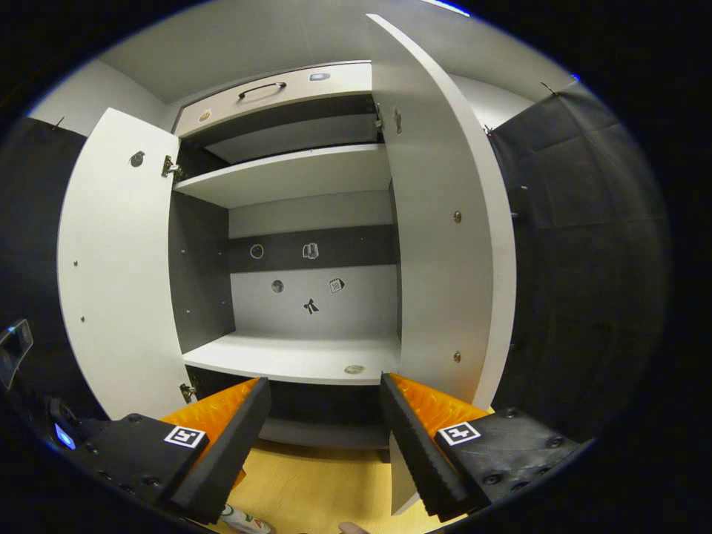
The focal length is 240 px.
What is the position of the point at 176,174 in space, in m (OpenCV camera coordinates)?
(-0.402, -0.253, 0.389)

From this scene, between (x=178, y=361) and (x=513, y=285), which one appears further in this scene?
(x=178, y=361)

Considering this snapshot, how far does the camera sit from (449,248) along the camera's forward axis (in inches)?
6.24

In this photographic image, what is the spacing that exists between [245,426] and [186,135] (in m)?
0.638

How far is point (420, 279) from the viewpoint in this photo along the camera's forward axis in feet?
0.804

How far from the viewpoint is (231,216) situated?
2.073 ft

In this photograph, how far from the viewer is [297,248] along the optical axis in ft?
2.037

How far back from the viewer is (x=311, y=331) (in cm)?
63.1

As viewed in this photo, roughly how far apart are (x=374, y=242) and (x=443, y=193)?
1.479 feet

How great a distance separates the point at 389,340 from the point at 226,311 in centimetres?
46.9

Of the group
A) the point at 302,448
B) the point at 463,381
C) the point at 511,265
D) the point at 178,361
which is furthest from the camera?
the point at 302,448

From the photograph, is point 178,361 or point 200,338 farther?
point 200,338

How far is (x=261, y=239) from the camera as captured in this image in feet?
2.057

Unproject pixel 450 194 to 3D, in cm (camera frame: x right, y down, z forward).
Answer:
(6.4, -5.4, 14.2)

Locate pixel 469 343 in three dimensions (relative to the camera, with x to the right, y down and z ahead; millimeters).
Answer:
(70, 51, 125)

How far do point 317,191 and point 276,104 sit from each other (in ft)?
0.919

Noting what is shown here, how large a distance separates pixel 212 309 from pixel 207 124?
0.545 metres

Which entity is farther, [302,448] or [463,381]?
[302,448]

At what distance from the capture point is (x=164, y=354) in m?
0.334

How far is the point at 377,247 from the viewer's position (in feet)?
1.985

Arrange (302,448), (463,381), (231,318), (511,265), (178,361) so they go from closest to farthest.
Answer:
(511,265) < (463,381) < (178,361) < (302,448) < (231,318)

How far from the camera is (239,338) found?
0.564 metres

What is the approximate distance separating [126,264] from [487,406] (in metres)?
0.523
